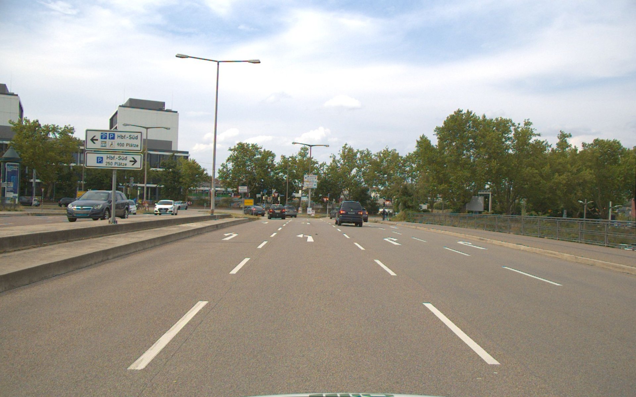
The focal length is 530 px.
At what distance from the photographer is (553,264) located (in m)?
14.9

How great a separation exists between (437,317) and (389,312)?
638 mm

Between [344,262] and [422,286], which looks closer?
[422,286]

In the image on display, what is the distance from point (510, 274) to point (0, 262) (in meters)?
10.3

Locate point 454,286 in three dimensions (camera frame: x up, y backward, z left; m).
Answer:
(-1.62, -9.96, -2.45)

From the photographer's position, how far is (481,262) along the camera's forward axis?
14.5 m

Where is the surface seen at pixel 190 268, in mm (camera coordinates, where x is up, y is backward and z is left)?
(-1497, -11476, 2835)

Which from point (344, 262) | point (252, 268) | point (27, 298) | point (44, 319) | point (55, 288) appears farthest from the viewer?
point (344, 262)

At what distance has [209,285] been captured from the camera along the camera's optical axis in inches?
367

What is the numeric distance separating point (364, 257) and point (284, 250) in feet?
9.09

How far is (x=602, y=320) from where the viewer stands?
7.44m

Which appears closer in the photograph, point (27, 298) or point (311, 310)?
point (311, 310)

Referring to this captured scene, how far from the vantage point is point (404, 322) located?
22.3 ft

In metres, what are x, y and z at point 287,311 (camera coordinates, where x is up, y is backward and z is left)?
(-1.50, -7.22, 0.49)

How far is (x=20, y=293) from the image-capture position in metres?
8.17

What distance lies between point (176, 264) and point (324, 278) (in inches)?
150

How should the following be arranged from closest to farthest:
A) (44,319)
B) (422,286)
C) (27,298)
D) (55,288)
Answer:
(44,319) < (27,298) < (55,288) < (422,286)

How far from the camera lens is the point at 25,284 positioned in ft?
28.9

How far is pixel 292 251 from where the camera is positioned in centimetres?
1540

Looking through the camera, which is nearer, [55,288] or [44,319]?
[44,319]

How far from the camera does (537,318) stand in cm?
739

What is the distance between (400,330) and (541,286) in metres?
5.35

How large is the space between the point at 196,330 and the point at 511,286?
6484mm
